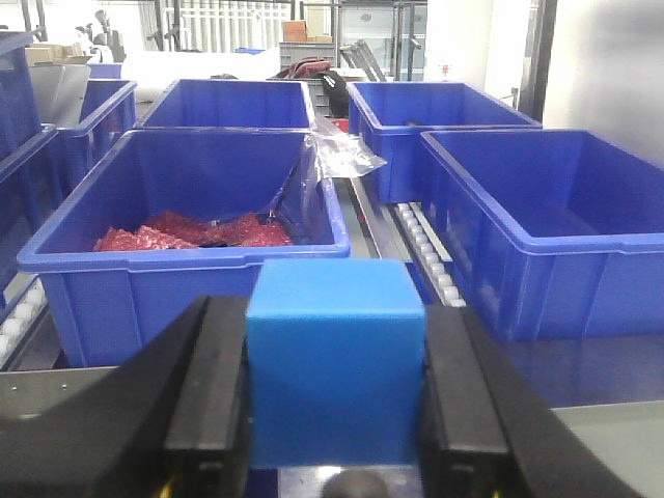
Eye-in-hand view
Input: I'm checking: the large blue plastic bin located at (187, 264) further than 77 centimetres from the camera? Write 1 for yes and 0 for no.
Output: 0
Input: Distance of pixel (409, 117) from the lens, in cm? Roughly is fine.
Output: 133
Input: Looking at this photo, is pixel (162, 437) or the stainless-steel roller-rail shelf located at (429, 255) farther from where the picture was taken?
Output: stainless-steel roller-rail shelf located at (429, 255)
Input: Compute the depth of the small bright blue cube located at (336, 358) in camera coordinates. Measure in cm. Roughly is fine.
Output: 10
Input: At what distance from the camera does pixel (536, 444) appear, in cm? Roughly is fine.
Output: 7
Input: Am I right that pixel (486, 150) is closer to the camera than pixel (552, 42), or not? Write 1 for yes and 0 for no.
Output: 1
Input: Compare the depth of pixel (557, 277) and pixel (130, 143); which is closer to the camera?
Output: pixel (557, 277)
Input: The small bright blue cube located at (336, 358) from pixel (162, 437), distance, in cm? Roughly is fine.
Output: 3
